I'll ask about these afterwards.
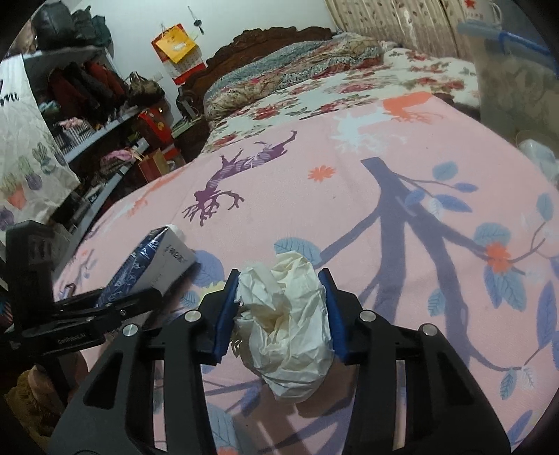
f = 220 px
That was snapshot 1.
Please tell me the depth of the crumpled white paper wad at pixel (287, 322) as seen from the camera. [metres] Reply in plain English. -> From the viewpoint of this photo, the crumpled white paper wad at pixel (287, 322) is 0.086 m away.
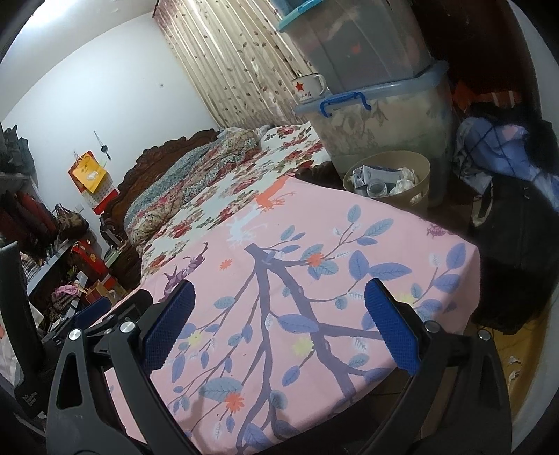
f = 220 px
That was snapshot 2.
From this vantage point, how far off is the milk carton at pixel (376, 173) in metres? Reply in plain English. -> The depth of the milk carton at pixel (376, 173) is 0.414 m.
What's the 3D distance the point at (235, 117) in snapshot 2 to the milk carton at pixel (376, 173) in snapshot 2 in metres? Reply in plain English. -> The point at (235, 117) in snapshot 2 and the milk carton at pixel (376, 173) in snapshot 2 sit about 2.043 m from each other.
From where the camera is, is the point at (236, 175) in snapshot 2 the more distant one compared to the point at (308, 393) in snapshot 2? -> Yes.
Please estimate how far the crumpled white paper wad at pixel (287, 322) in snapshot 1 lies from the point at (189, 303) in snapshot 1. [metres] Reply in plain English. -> The distance of the crumpled white paper wad at pixel (287, 322) in snapshot 1 from the point at (189, 303) in snapshot 1 is about 0.125 m.
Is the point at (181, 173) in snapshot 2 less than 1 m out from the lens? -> No.
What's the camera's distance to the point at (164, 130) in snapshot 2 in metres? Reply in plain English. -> The distance between the lens and the point at (164, 130) in snapshot 2 is 2.072 m.
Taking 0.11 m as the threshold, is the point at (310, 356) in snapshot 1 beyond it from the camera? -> No.
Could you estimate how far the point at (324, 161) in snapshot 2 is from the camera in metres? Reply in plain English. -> The distance between the camera and the point at (324, 161) in snapshot 2 comes out to 0.820 m.
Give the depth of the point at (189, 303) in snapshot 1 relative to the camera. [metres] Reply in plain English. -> Relative to the camera, the point at (189, 303) in snapshot 1 sits at a depth of 0.174 m.
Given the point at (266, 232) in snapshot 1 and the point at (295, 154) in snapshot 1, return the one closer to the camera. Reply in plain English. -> Comparing the point at (266, 232) in snapshot 1 with the point at (295, 154) in snapshot 1, the nearer to the camera is the point at (266, 232) in snapshot 1.
